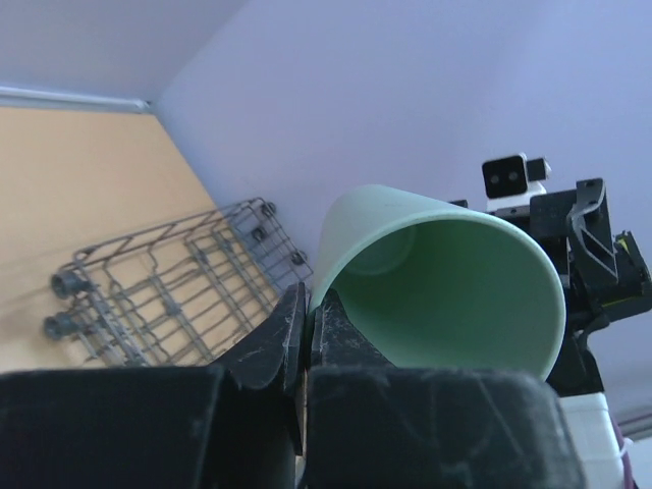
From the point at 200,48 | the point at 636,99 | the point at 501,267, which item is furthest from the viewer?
the point at 200,48

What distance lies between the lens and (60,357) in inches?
17.74

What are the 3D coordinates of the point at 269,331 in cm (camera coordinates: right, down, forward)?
(-1.5, 2.0, 9.9)

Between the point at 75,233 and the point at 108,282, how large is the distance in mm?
82

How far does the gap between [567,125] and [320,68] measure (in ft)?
1.425

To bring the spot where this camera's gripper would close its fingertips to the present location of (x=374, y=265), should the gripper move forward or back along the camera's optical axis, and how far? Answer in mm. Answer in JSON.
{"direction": "forward", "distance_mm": 89}

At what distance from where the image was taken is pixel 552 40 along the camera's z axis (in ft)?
1.992

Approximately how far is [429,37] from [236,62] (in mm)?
371

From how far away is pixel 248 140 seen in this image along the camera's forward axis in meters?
0.820

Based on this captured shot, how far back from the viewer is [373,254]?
0.238m

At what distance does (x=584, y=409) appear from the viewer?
0.412 metres

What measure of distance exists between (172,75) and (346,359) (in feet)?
2.939

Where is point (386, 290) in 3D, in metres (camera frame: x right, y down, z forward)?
(0.032, 0.023, 0.223)

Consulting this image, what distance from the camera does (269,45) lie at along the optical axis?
0.754 metres

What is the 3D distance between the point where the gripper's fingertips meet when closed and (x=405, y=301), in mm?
78

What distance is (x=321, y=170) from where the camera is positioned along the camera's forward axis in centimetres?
78.9

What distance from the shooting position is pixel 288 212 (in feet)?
2.742

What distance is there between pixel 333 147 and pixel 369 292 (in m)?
0.588

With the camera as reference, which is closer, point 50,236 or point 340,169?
point 50,236

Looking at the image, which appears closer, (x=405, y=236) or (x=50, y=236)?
(x=405, y=236)

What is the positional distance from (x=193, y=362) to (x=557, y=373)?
476mm

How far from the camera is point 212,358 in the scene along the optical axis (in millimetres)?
621

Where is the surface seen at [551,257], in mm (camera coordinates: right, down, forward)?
(199, 6, 355)

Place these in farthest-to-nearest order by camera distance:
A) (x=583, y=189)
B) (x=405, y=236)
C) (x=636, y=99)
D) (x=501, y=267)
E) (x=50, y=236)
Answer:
1. (x=636, y=99)
2. (x=50, y=236)
3. (x=583, y=189)
4. (x=405, y=236)
5. (x=501, y=267)

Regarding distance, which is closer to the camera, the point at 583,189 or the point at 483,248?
the point at 483,248

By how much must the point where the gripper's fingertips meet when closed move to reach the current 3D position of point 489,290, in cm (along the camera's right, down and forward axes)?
(7.2, 0.1, 1.5)

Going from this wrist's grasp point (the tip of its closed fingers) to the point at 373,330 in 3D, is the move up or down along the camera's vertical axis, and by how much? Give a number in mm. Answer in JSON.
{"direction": "down", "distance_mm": 23}
